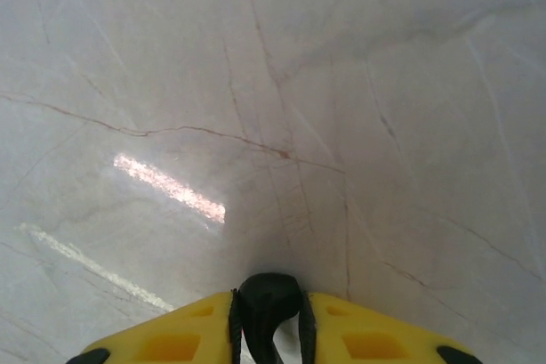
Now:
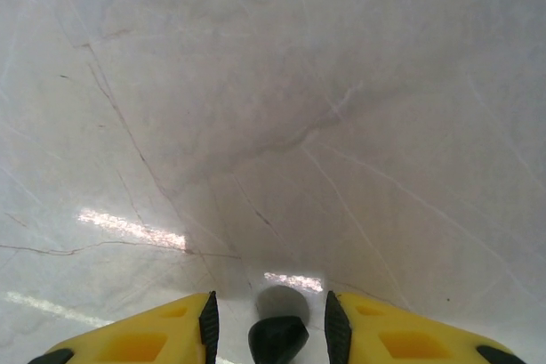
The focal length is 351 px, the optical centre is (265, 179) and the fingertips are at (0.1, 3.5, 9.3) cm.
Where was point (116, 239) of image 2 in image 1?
[199, 126]
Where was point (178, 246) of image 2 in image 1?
[272, 145]
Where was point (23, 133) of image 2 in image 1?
out of view
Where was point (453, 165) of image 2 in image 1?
out of view
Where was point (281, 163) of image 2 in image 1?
[432, 56]
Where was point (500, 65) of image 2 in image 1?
out of view
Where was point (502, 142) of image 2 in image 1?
out of view
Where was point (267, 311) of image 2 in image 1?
[357, 245]
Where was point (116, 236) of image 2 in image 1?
[202, 121]
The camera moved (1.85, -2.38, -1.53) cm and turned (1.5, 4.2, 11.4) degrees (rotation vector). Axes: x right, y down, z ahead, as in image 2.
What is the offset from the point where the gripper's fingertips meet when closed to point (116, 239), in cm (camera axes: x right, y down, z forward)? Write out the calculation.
In image 1: (199, 126)
Lens distortion: small
With the camera's turn undone = (199, 126) rotated by (-1.5, -4.2, -11.4) degrees = (164, 151)
Parallax in y = 151 - 239 = -88 px
Pixels from centre = 151 - 179 = -28 px
Depth = (focal length · move down - pixels from centre · move ahead) / parallax = (351 · (-2.38) - (-28) · (-1.53)) / (-88) = (-835.38 - 42.84) / (-88) = -878.22 / (-88) = 10.0 cm
Right of the camera = (x - centre x) · depth / focal length = (116 - 265) · 10.0 / 351 = -4.2 cm
Down from the camera = (y - centre y) · depth / focal length = (239 - 179) · 10.0 / 351 = 1.7 cm
From the fingertips = (right, down, depth) - fingertips = (-4.2, 1.7, 10.0) - (0.1, 3.5, 9.3) = (-4.3, -1.8, 0.7) cm
Between the fingers? maybe
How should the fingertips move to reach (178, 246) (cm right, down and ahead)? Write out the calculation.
In image 1: (272, 145)
Lens distortion: small
With the camera's turn undone = (272, 145) rotated by (-1.5, -4.2, -11.4) degrees = (240, 156)
Parallax in y = 156 - 246 = -90 px
Pixels from centre = 156 - 179 = -23 px
Depth = (focal length · move down - pixels from centre · move ahead) / parallax = (351 · (-2.38) - (-23) · (-1.53)) / (-90) = (-835.38 - 35.19) / (-90) = -870.57 / (-90) = 9.7 cm
Right of the camera = (x - centre x) · depth / focal length = (178 - 265) · 9.7 / 351 = -2.4 cm
Down from the camera = (y - centre y) · depth / focal length = (246 - 179) · 9.7 / 351 = 1.9 cm
From the fingertips = (right, down, depth) - fingertips = (-2.4, 1.9, 9.7) - (0.1, 3.5, 9.3) = (-2.5, -1.6, 0.4) cm
Between the fingers? maybe
